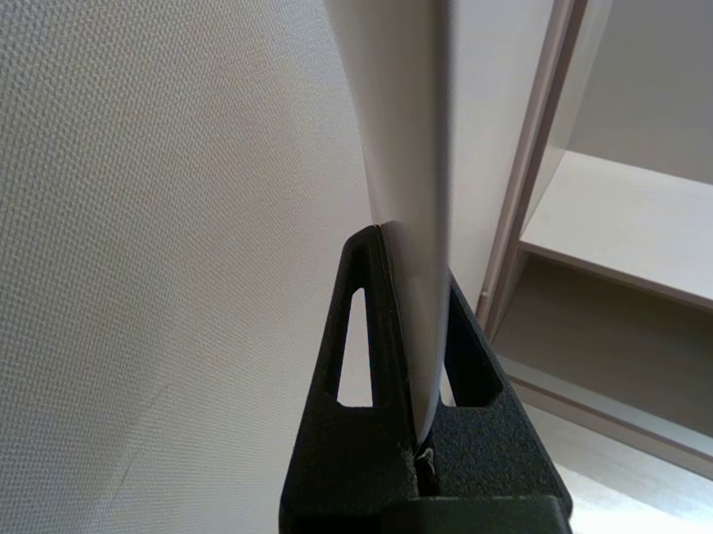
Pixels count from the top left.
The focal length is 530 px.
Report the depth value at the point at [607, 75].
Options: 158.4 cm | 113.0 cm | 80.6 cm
113.0 cm
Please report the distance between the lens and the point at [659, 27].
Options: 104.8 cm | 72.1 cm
104.8 cm
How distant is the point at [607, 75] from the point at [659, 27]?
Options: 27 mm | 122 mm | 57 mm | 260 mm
122 mm
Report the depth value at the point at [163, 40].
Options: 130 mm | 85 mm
130 mm
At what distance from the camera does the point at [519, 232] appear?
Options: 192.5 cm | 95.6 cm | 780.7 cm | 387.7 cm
95.6 cm
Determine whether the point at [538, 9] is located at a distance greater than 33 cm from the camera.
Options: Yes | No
Yes
